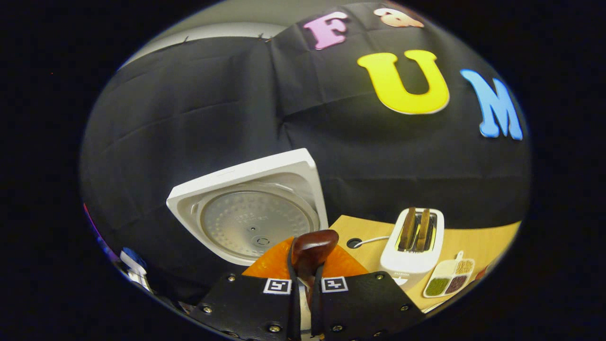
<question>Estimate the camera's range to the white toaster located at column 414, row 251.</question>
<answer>7.5 inches</answer>
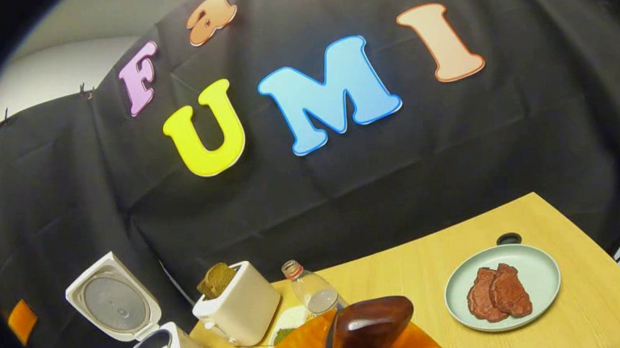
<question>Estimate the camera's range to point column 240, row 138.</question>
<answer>32.0 inches</answer>
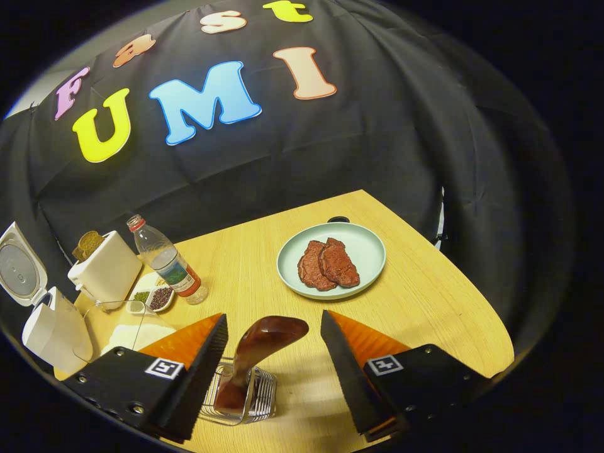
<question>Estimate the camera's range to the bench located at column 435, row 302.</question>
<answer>9.4 inches</answer>
